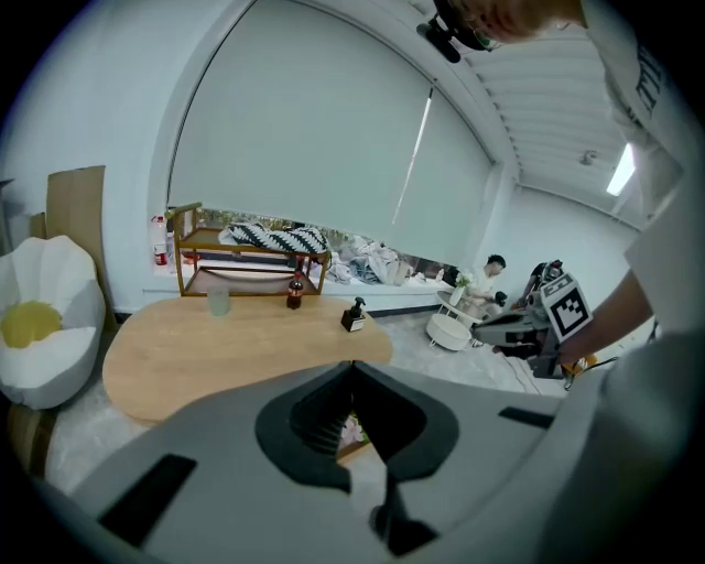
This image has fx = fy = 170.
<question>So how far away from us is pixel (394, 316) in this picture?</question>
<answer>Along the camera's viewing axis, pixel (394, 316) is 1.82 metres out.</answer>
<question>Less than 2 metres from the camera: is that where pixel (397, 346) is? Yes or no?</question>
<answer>yes</answer>
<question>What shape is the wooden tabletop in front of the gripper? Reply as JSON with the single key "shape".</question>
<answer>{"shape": "rounded oblong"}</answer>
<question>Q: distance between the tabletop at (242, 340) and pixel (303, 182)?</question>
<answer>A straight line from the tabletop at (242, 340) to pixel (303, 182) would be 1.01 metres long.</answer>
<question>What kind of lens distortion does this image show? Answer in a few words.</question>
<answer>Wide-angle fisheye distortion</answer>
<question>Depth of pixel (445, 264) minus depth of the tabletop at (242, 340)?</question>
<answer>Pixel (445, 264) is farther from the camera than the tabletop at (242, 340) by 1.87 metres.</answer>
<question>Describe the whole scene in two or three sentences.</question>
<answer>A gripper with dark fingers faces a light wooden table holding a few items, including a bottle of dark drink, a pump dispenser and a translucent cup. Behind it are a wooden rack, a window ledge with piled fabric and a large window covered by a pale blind. One person leans in at the right with another gripper bearing a black-and-white marker, and someone else is in the background.</answer>
